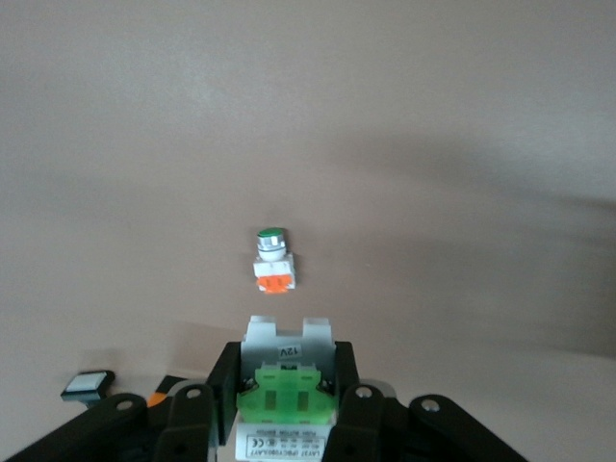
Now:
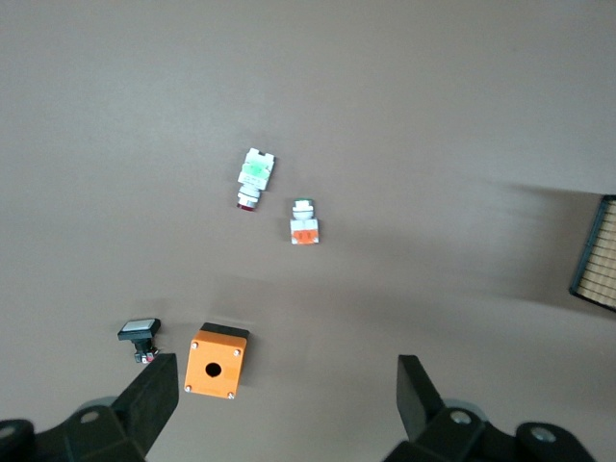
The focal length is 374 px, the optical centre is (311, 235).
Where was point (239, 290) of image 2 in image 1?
[202, 340]
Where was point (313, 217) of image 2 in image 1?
[285, 255]
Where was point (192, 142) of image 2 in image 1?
[119, 159]
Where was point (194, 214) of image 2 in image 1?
[136, 251]
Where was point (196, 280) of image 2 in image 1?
[150, 329]
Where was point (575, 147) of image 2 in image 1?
out of view
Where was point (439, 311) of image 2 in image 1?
[462, 365]
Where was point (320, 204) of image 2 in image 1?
[295, 234]
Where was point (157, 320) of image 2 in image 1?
[109, 374]
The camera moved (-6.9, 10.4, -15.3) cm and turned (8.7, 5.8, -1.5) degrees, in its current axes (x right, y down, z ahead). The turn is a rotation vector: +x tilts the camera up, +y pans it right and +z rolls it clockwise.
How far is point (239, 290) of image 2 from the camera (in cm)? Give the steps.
In image 1: (202, 340)
Lens distortion: small
Without the rotation = (202, 340) rotated by (-8.7, -5.8, 1.5) degrees = (148, 406)
Parallax in y = 406 - 290 = 116 px
Pixels from centre = 406 - 235 = 171 px
Depth = (focal length · move down - pixels from centre · move ahead) / parallax = (374 · 10.4 - 171 · (-15.3)) / 116 = (3889.6 - (-2616.3)) / 116 = 6505.9 / 116 = 56.1 cm
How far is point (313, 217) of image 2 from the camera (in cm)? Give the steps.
In image 1: (285, 255)
Lens distortion: small
Without the rotation = (285, 255) rotated by (-8.7, -5.8, 1.5) degrees = (244, 312)
Parallax in y = 312 - 217 = 95 px
Pixels from centre = 312 - 235 = 77 px
Depth = (focal length · move down - pixels from centre · move ahead) / parallax = (374 · 10.4 - 77 · (-15.3)) / 95 = (3889.6 - (-1178.1)) / 95 = 5067.7 / 95 = 53.3 cm
